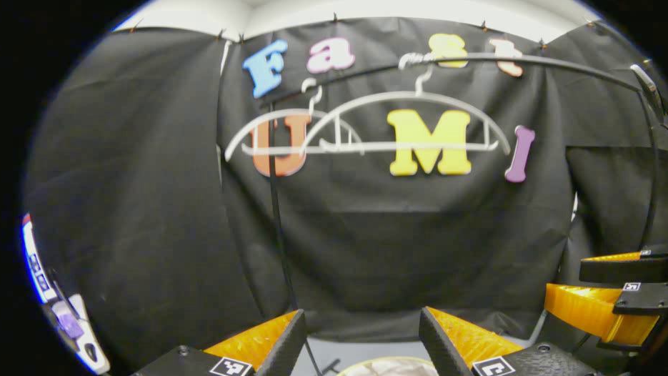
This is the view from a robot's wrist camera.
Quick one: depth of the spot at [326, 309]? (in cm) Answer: Estimated at 104.9 cm.
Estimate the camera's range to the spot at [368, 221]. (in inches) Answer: That's 34.5 in.
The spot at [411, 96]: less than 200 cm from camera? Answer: yes
